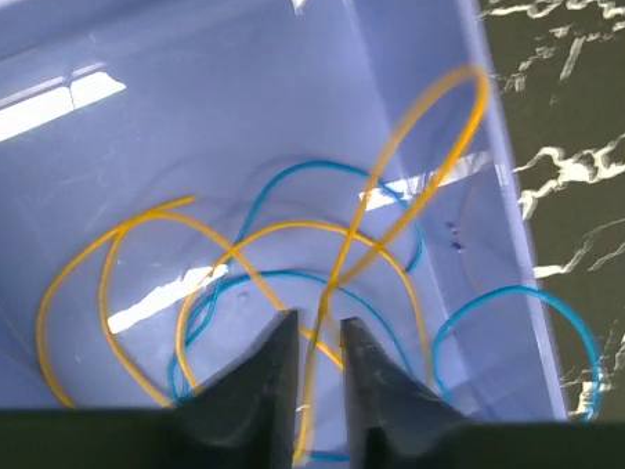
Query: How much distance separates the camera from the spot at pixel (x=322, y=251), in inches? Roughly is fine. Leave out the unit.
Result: 9
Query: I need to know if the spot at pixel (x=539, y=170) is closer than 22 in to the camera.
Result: Yes.
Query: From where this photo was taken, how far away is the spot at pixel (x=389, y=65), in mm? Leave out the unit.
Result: 186
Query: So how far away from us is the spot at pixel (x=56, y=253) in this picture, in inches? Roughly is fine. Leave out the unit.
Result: 8
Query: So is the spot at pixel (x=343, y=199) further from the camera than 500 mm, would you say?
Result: No.
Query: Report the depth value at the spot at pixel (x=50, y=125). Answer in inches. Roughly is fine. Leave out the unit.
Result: 7
